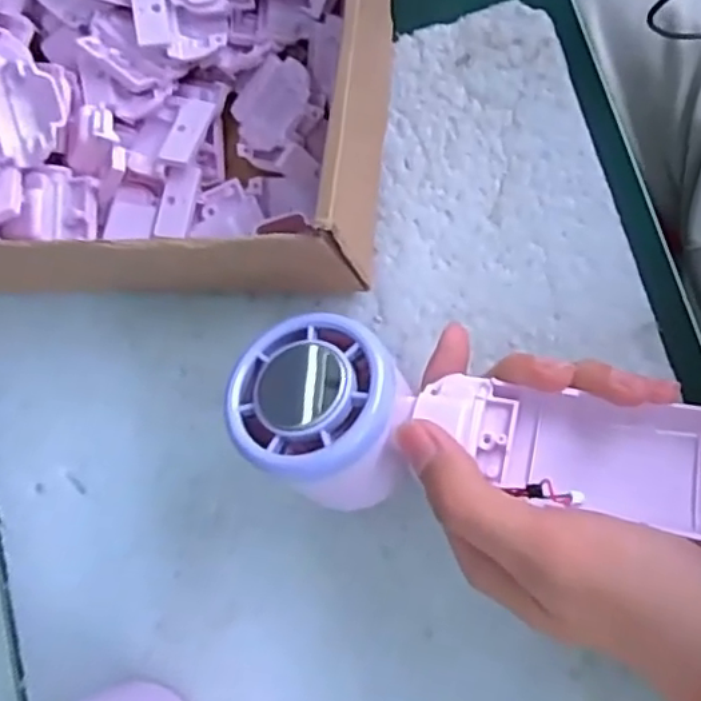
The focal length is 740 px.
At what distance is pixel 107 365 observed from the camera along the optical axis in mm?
333

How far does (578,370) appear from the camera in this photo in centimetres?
24.4

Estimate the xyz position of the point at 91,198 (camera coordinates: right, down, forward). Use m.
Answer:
(-0.096, -0.060, 0.304)

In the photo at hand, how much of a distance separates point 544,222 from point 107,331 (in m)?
0.188

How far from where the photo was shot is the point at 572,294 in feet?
0.953

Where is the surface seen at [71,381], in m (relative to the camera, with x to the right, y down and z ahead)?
(-0.110, 0.010, 0.335)

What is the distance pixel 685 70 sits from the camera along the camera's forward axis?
433mm

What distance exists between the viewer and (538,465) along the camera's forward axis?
0.245 meters

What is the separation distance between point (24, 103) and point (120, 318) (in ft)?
0.297

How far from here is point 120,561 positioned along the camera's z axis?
31.6 centimetres

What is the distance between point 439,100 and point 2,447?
231 millimetres

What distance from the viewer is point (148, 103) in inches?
12.14

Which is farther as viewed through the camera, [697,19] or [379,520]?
[697,19]

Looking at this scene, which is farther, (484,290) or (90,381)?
(90,381)

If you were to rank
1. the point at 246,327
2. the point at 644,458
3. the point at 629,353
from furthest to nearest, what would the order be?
the point at 246,327 → the point at 629,353 → the point at 644,458

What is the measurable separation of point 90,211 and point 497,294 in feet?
0.528

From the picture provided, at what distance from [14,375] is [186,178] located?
0.373 ft

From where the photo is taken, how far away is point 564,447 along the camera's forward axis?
0.244 m

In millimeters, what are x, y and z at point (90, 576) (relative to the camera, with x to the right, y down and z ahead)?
(-95, 85, 319)

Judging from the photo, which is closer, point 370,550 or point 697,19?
point 370,550

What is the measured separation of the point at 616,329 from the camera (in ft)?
0.935

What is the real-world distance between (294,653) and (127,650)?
6.5 cm

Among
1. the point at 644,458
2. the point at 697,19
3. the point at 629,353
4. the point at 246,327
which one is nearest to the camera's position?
the point at 644,458
